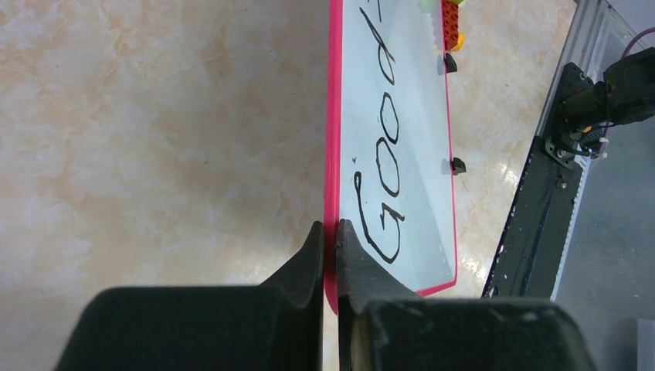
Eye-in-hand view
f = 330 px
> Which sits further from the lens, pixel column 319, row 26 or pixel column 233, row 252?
Pixel column 319, row 26.
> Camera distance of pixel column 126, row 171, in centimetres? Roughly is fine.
32 cm.
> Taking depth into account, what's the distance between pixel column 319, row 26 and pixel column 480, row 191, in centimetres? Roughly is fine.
32 cm.
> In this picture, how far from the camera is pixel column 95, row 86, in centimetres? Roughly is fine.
32 cm.
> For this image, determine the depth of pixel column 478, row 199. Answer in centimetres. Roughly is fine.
48 cm.
